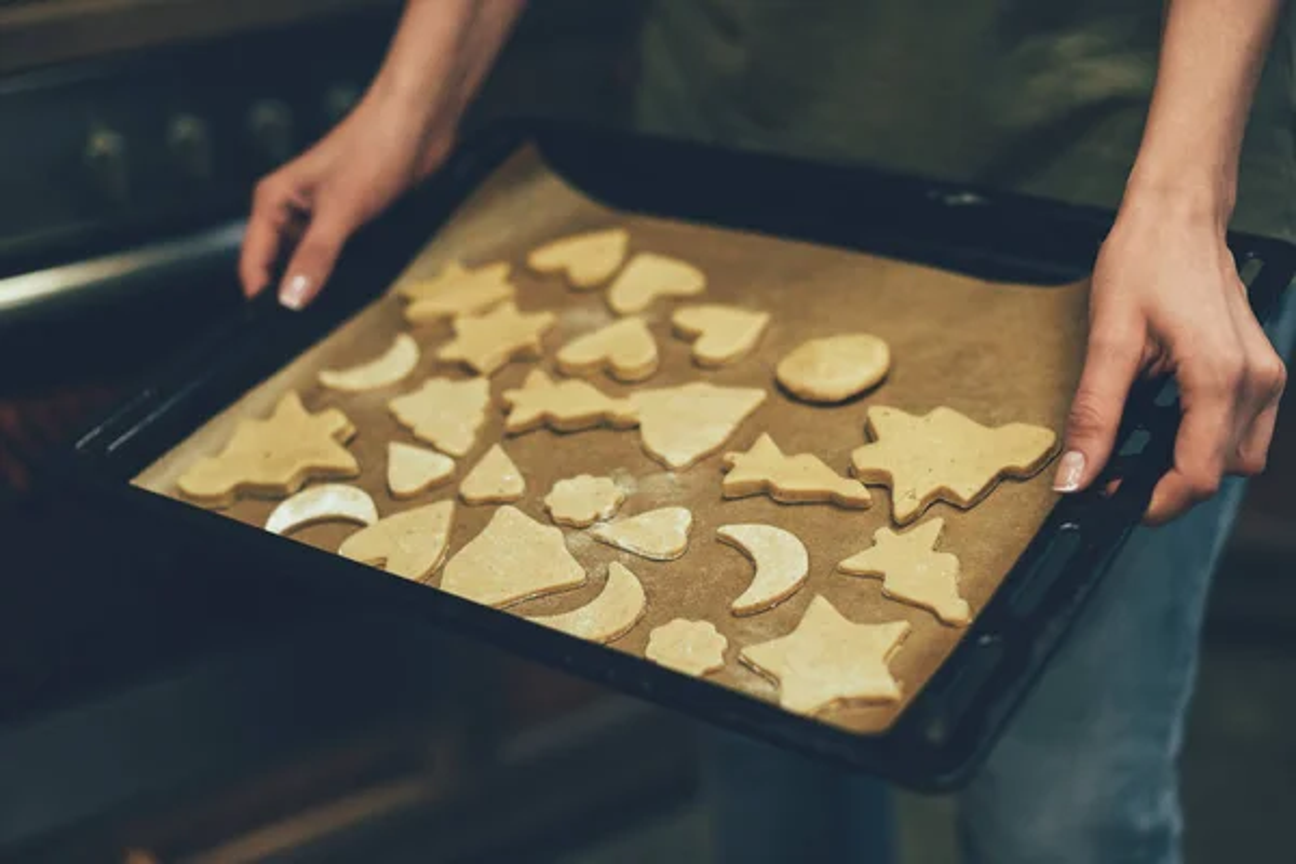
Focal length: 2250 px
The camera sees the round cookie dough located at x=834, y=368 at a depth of 113.3 centimeters.
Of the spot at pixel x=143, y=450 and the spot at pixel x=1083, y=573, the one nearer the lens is the spot at pixel x=1083, y=573.
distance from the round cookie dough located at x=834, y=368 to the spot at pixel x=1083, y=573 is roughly 23.9 centimeters
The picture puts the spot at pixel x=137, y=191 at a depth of 128.4 centimeters.
